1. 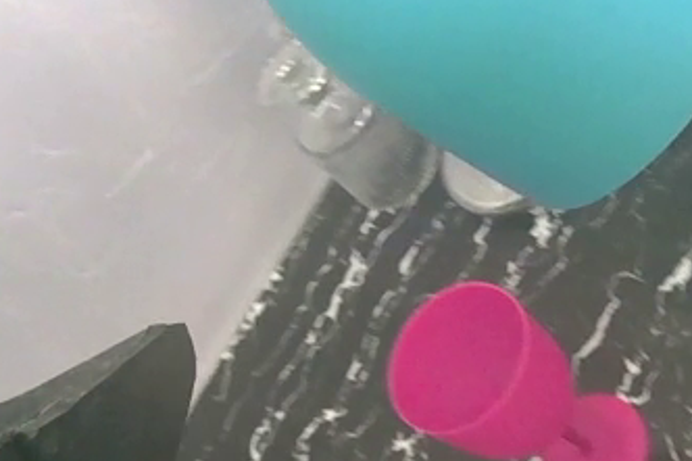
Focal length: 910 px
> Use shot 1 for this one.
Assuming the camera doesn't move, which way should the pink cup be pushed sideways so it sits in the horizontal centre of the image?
left
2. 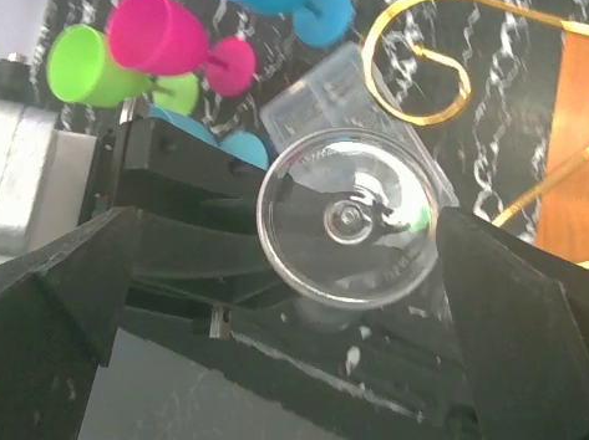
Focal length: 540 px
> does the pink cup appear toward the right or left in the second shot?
left
